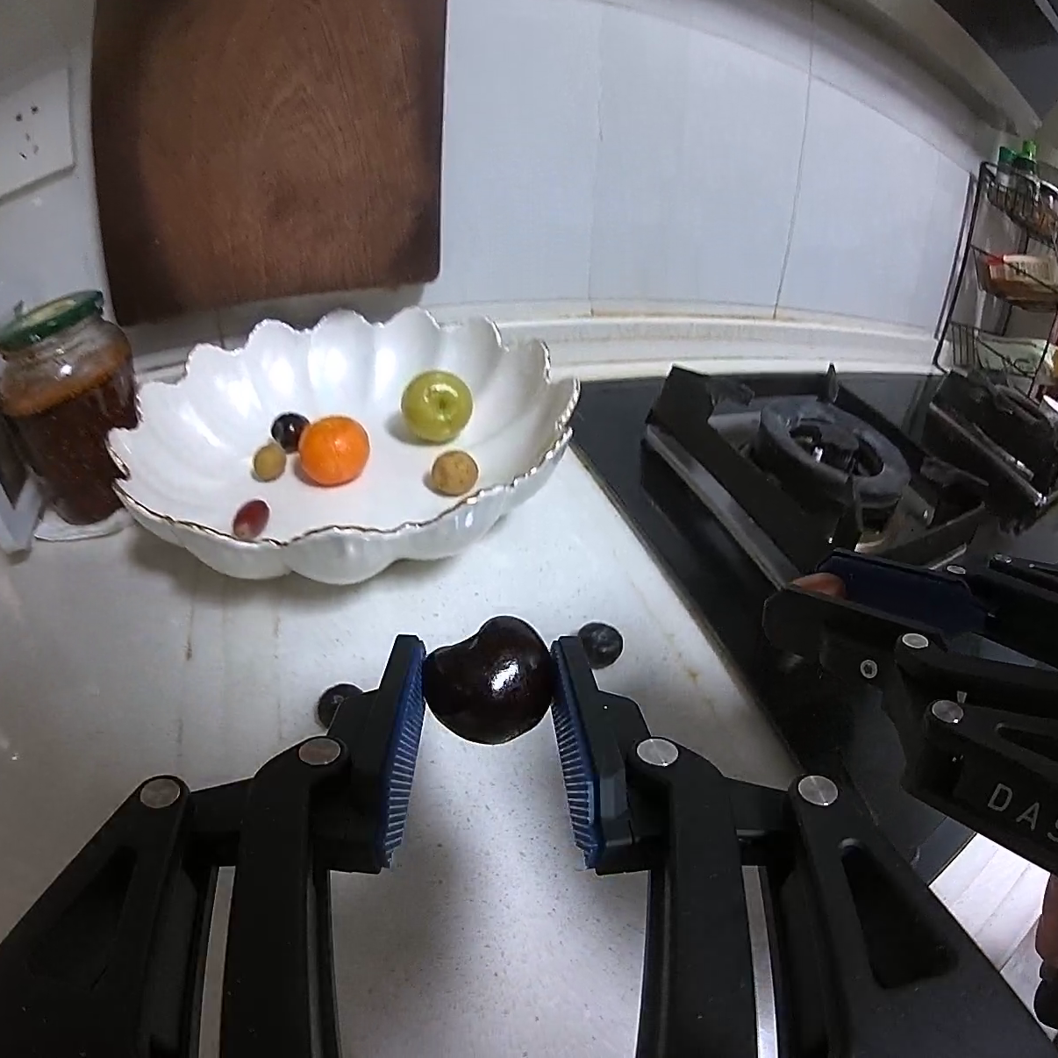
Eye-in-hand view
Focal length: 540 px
- Rotate the picture so its left edge becomes the top. Is the sauce jar now below or above the green apple?
= above
- If the robot turns its camera a little to the left, does the sauce jar move toward the middle of the view?
= yes
